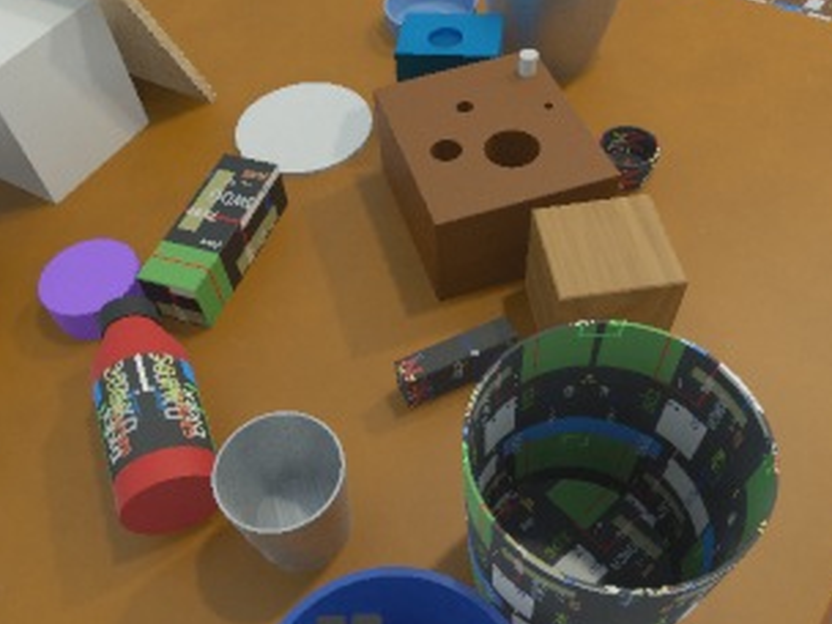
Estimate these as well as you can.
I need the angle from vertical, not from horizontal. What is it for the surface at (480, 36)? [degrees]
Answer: 90 deg.
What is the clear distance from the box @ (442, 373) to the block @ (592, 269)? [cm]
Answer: 1.5cm.
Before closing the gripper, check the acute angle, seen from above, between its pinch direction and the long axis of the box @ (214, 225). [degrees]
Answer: 69 deg.
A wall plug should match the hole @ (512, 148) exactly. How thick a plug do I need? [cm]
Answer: 2.9cm.
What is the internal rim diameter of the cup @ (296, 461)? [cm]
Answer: 5.0cm.
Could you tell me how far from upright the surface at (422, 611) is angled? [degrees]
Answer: 9 deg.
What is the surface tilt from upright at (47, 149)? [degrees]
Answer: 0 deg.
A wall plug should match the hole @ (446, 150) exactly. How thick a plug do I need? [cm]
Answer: 1.7cm.
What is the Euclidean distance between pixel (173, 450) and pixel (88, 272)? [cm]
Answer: 14.8cm.
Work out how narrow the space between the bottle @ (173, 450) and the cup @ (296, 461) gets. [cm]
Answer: 0.9cm.
